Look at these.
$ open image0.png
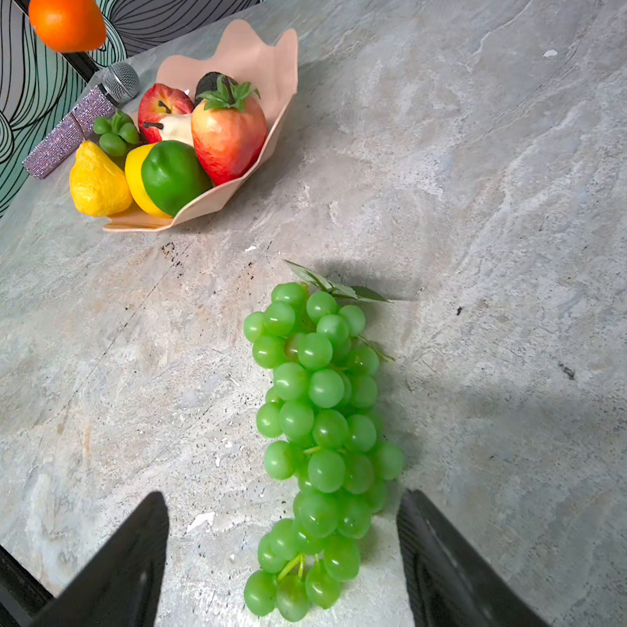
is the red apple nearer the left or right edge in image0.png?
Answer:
left
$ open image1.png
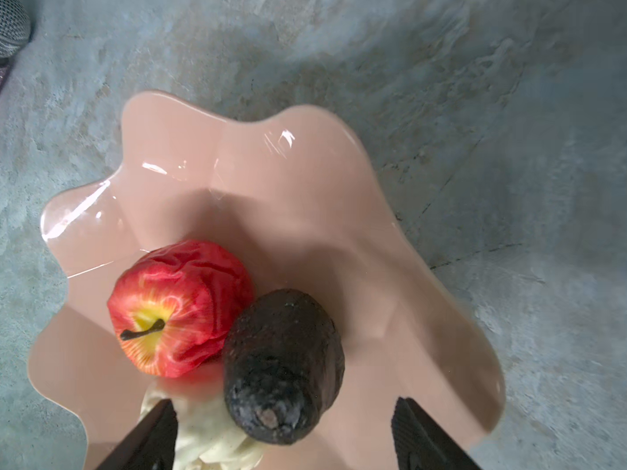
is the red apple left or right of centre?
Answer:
left
